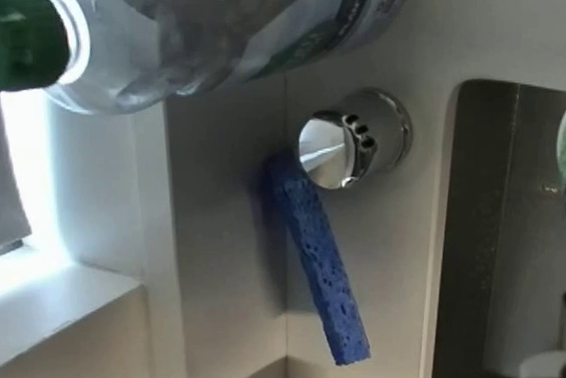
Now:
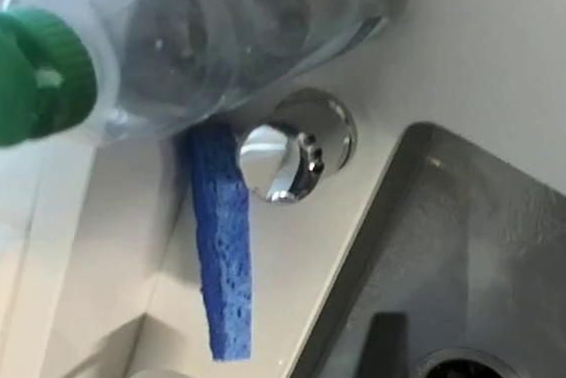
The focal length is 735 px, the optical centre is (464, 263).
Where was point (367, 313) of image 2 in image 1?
[508, 326]
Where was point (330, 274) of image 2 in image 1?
[429, 264]
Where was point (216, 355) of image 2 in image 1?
[338, 359]
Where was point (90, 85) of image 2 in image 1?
[57, 30]
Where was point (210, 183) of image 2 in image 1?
[280, 188]
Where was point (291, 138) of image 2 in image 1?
[340, 127]
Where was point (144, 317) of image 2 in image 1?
[286, 359]
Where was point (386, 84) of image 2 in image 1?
[419, 58]
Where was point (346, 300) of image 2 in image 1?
[482, 316]
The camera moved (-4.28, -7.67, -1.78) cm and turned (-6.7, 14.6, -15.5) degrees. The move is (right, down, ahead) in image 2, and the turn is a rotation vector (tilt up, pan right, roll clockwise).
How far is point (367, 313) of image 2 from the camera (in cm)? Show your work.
Same point in image 1: (508, 326)
Lens distortion: small
Corrected for the turn = (508, 326) rotated by (6.7, -14.6, 15.5) degrees = (314, 225)
Parallax in y = 225 − 313 = -88 px
Pixels from centre = 225 − 263 = -38 px
Depth = (focal length × move down − pixels from centre × move ahead) ÷ parallax = (735 × (-7.67) − (-38) × (-1.78)) ÷ (-88) = (-5637.45 − 67.64) ÷ (-88) = -5705.09 ÷ (-88) = 64.8 cm
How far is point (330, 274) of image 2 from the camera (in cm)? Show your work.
Same point in image 1: (429, 264)
Lens distortion: small
Corrected for the turn = (429, 264) rotated by (6.7, -14.6, 15.5) degrees = (249, 140)
Parallax in y = 140 − 274 = -134 px
Pixels from centre = 140 − 263 = -123 px
Depth = (focal length × move down − pixels from centre × move ahead) ÷ parallax = (735 × (-7.67) − (-123) × (-1.78)) ÷ (-134) = (-5637.45 − 218.94) ÷ (-134) = -5856.39 ÷ (-134) = 43.7 cm
